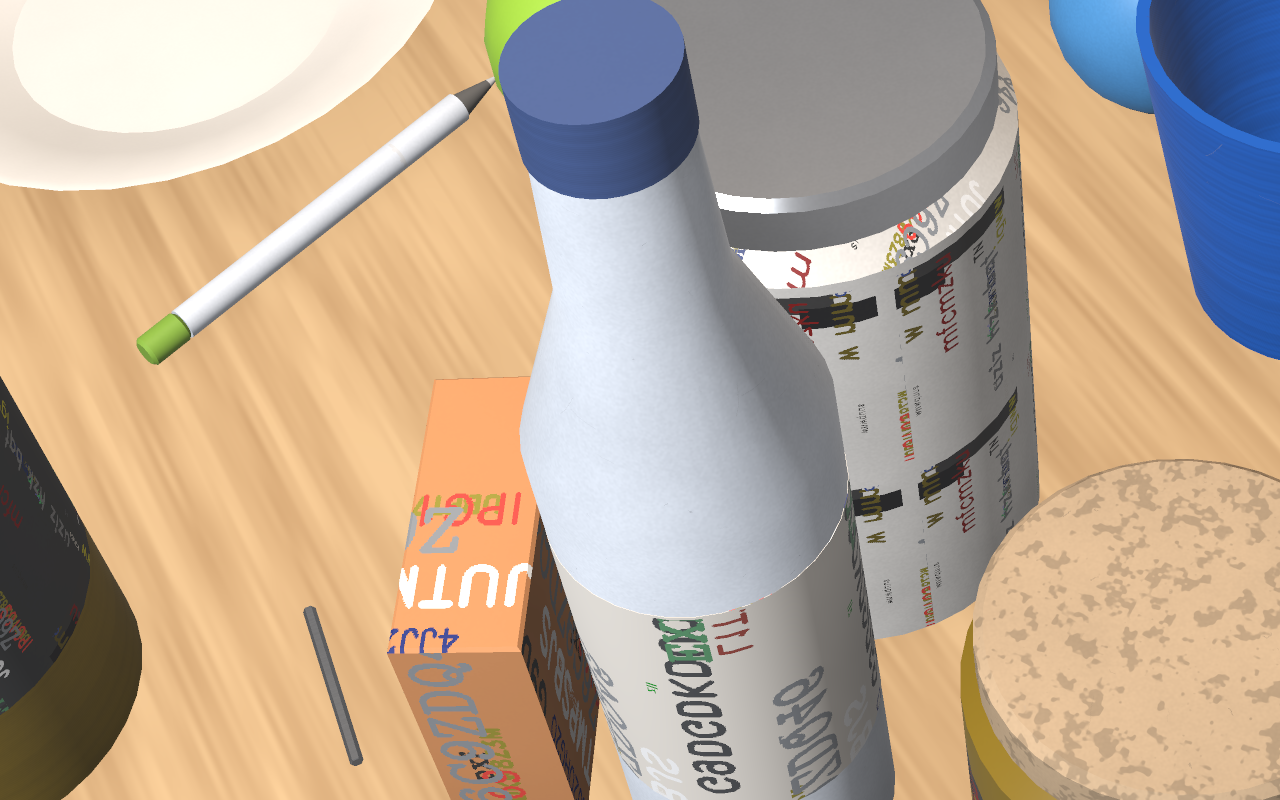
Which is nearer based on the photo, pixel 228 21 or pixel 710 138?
pixel 710 138

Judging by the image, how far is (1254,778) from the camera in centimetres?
45.2

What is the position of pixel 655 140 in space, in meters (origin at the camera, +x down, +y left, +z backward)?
(-0.041, -0.002, -0.396)

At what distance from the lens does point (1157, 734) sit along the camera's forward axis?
0.461 m

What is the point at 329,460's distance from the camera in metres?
0.656

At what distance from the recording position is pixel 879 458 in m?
0.535

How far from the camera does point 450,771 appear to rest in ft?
1.833

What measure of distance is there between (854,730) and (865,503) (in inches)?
2.04

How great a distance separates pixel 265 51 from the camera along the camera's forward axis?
0.754 meters

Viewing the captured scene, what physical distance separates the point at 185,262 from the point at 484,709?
224mm

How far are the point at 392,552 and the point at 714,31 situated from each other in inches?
7.29

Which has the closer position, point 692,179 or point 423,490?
point 692,179

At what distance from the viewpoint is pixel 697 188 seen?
41.3 centimetres

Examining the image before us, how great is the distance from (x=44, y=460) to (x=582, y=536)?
17.5cm

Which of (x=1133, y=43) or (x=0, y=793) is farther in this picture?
(x=1133, y=43)

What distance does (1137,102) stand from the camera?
66.2 cm

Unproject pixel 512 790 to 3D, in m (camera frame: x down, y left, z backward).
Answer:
(0.088, 0.029, -0.563)
